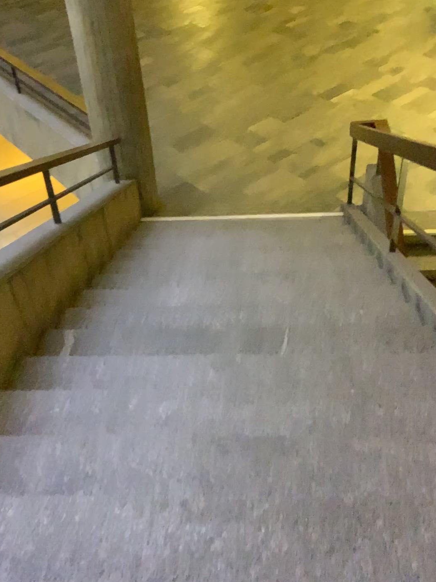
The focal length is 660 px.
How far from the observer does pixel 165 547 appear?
5.94ft

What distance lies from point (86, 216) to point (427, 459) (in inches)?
112

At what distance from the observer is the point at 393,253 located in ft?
14.2

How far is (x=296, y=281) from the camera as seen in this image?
418cm

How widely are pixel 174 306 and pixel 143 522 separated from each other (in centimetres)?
197

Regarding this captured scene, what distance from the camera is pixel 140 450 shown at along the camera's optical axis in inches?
90.8

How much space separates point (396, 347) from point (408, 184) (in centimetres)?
170

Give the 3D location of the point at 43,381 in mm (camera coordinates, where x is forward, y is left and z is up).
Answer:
(2856, 748, -387)

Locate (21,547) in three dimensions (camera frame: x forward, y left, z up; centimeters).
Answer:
(183, 53, -69)

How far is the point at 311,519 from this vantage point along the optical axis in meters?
1.93

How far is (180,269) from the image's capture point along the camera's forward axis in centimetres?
453

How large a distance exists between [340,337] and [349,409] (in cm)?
73

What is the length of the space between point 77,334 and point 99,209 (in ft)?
4.82

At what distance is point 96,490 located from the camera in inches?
82.4

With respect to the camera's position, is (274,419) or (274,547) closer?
(274,547)

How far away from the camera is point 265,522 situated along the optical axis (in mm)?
1912

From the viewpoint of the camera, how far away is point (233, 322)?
353cm

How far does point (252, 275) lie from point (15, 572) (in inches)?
111

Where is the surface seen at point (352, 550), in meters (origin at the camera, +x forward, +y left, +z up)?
(1.80, -0.35, -0.68)
